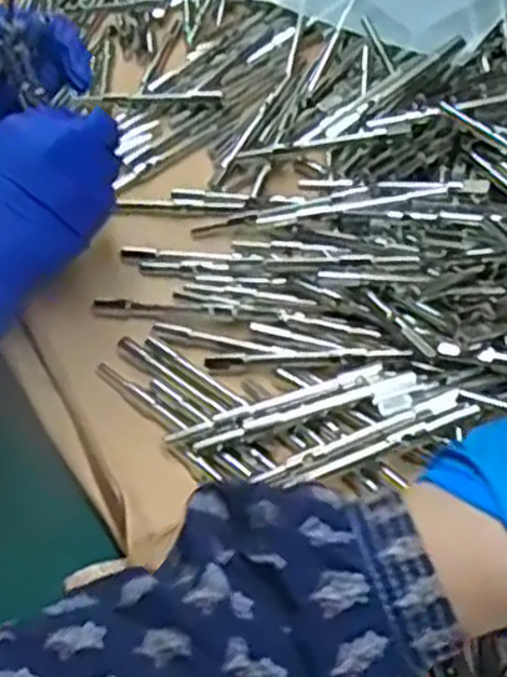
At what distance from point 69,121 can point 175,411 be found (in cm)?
16.4

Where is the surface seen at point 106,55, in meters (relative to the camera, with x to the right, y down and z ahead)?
(-0.114, -0.222, 0.709)

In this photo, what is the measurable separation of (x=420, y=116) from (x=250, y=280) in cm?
15.0

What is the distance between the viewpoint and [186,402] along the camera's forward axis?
0.47 meters

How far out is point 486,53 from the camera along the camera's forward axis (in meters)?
0.60

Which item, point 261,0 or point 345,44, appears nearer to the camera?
point 345,44

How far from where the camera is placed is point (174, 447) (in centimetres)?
44.0

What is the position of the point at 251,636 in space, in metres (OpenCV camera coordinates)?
(0.000, 0.088, 0.267)

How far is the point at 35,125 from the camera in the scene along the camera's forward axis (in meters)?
0.47

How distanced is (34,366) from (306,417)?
14.9cm

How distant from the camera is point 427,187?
0.51 metres

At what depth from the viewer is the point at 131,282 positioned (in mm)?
531

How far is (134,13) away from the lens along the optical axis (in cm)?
73.4

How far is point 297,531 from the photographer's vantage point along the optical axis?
0.27m

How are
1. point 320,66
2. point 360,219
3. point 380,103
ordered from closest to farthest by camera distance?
point 360,219
point 380,103
point 320,66

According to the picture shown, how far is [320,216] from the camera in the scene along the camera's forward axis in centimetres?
52.5

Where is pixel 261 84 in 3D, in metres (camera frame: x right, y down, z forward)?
(0.006, -0.181, 0.638)

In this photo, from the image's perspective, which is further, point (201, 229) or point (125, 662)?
point (201, 229)

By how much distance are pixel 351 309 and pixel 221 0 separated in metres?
0.36

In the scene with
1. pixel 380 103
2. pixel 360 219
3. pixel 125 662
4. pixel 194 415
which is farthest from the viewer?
pixel 380 103

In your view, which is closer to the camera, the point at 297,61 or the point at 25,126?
the point at 25,126

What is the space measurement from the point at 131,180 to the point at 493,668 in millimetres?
384

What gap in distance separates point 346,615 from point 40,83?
1.226 feet
